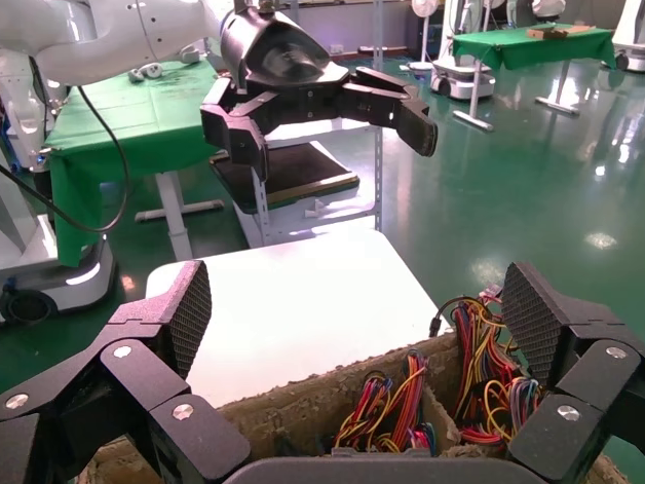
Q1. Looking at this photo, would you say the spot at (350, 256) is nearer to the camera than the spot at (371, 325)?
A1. no

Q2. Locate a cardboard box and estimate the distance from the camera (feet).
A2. (351, 406), 1.4 ft

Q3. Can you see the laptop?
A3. no

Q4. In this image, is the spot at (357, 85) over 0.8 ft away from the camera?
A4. yes

